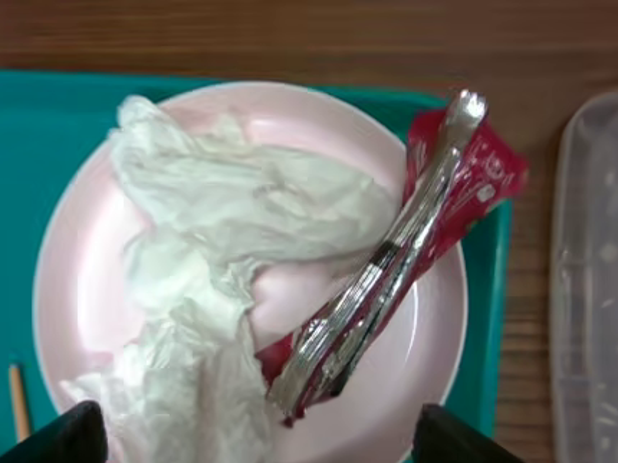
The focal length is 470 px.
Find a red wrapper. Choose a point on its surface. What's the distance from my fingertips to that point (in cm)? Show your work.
Where the fingertips would meet: at (256, 428), depth: about 9.5 cm
Red wrapper: at (433, 216), depth: about 16.2 cm
Ahead = object depth - fingertip depth = 16.2 - 9.5 = 6.7 cm
Right of the fingertips: about 6.1 cm
Down from the fingertips: about -4.9 cm
Distance = sqrt(ahead^2 + right^2 + down^2) = sqrt(6.7^2 + 6.1^2 + (-4.9)^2) = 10.3 cm
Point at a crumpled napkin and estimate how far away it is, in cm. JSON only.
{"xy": [219, 246], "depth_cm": 19.6}
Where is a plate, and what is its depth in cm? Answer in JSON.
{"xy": [89, 288], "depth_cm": 22.3}
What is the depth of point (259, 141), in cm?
21.3
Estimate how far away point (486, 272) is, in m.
0.193
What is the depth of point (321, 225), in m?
0.192
